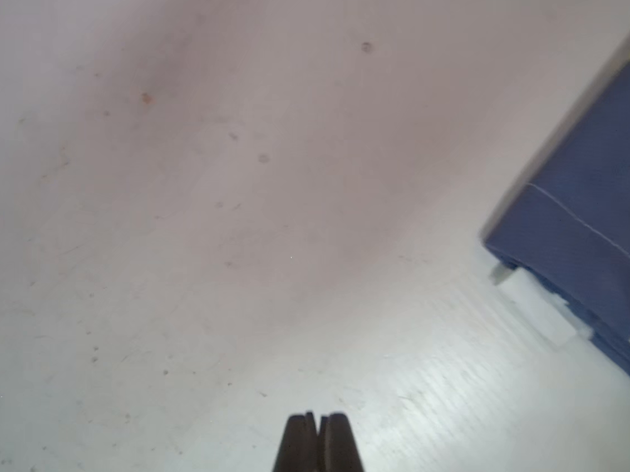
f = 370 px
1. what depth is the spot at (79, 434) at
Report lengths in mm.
230 millimeters from the camera.
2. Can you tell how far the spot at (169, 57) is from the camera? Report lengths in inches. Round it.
The camera is 9 inches from the spot at (169, 57).
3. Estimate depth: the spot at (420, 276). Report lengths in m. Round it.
I'd say 0.20 meters.
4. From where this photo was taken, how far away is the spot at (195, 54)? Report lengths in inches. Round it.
Roughly 8 inches.
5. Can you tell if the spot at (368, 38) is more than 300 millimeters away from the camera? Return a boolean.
false
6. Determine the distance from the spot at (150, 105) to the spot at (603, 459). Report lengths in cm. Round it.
About 30 centimeters apart.
